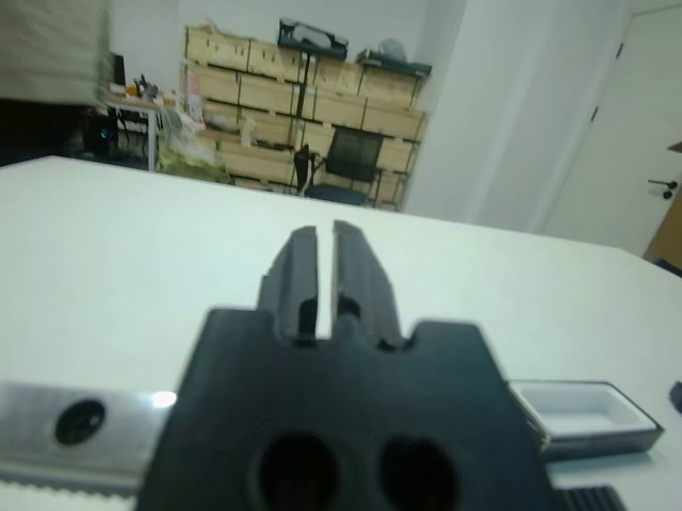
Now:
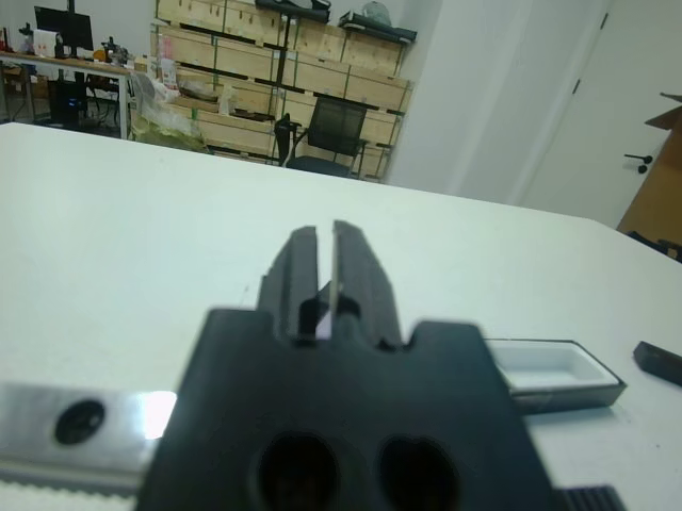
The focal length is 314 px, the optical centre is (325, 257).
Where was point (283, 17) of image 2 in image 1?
[304, 55]
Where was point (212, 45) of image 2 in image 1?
[236, 82]
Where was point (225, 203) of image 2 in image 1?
[250, 235]
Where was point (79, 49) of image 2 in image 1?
[112, 85]
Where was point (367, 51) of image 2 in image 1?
[383, 85]
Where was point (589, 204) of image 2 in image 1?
[613, 231]
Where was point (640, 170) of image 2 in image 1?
[665, 196]
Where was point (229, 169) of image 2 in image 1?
[254, 201]
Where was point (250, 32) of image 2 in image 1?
[272, 70]
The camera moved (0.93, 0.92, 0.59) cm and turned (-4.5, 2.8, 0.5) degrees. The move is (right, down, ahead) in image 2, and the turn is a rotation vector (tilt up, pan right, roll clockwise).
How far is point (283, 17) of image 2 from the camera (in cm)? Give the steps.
In image 1: (304, 55)
Lens distortion: small
With the camera's turn undone = (304, 55) rotated by (4.5, -2.8, -0.5) degrees = (285, 17)
Parallax in x = 285 - 283 = 2 px, too small to triangulate
Depth: about 276.5 cm
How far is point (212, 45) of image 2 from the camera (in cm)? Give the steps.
In image 1: (236, 82)
Lens distortion: small
With the camera's turn undone = (236, 82) rotated by (4.5, -2.8, -0.5) degrees = (213, 46)
Parallax in x = 213 - 212 = 1 px, too small to triangulate
Depth: about 282.6 cm
